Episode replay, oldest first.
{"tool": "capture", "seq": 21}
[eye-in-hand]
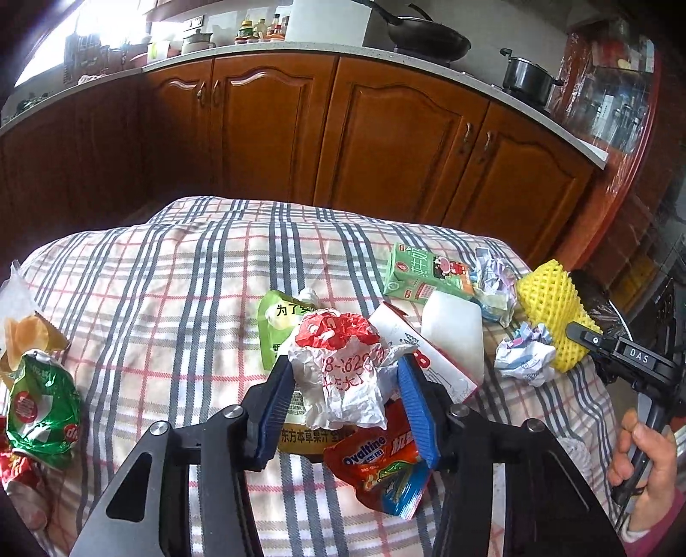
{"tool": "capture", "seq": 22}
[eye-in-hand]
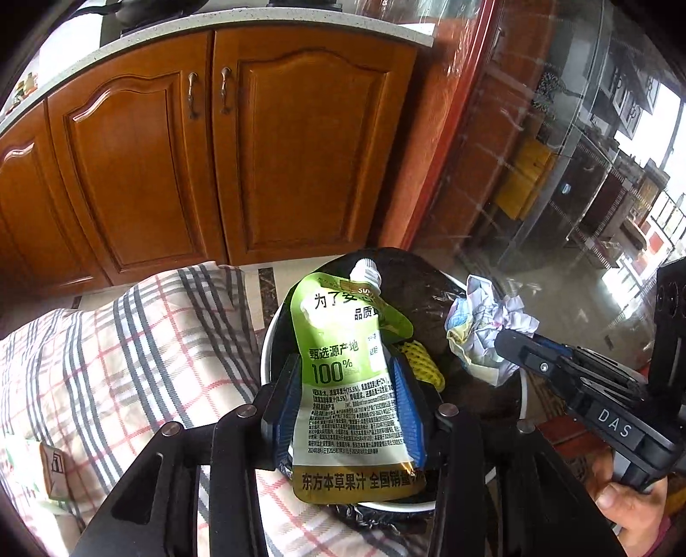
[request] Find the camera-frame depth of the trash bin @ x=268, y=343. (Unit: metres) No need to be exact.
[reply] 0.15 m.
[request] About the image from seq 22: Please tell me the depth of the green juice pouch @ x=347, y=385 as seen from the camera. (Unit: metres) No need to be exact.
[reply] 0.11 m.
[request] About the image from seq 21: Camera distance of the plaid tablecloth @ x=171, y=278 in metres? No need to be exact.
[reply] 0.22 m.
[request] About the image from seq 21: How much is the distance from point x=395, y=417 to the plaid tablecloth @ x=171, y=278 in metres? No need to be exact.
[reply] 0.23 m.
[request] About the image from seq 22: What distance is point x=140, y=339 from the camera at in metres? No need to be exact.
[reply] 0.16 m.
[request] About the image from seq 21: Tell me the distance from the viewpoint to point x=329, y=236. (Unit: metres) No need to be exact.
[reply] 0.29 m.
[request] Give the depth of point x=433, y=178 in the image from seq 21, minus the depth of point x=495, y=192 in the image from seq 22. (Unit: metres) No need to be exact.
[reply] 0.34 m.
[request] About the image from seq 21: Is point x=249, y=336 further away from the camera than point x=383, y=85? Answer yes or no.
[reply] No.
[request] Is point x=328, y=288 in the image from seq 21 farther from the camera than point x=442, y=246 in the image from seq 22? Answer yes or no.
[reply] No.
